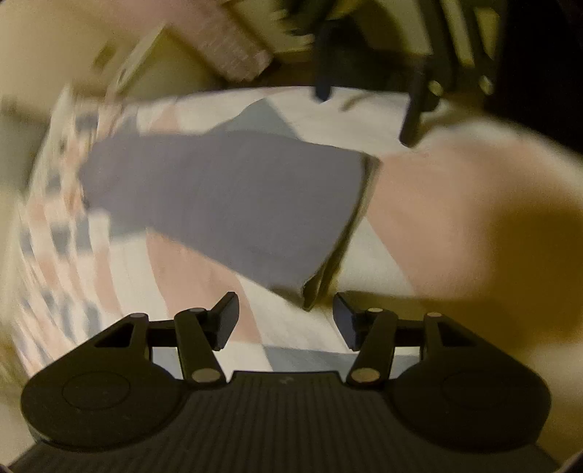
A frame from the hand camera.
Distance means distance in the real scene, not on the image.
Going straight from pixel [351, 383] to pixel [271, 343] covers 0.12 m.
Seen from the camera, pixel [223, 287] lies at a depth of 0.20 m.
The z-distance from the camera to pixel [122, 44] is 1.07 m.
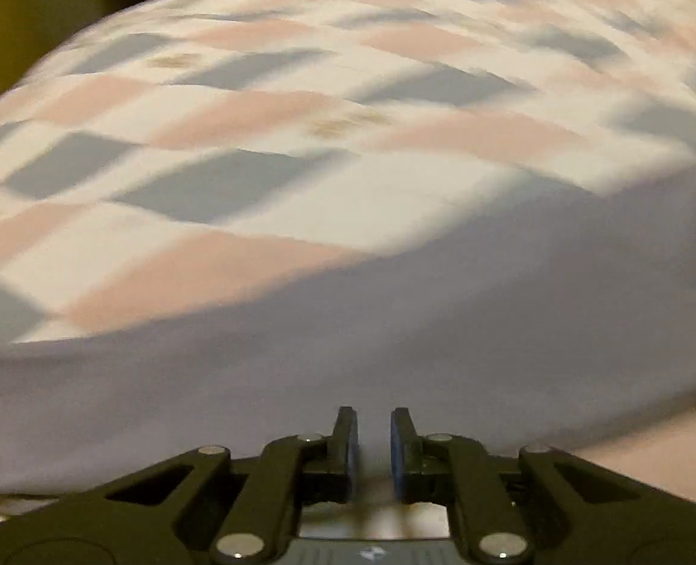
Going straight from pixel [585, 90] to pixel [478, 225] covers 0.32 m.
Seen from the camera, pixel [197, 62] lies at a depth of 0.57 m.
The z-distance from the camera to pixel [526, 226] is 0.26 m.
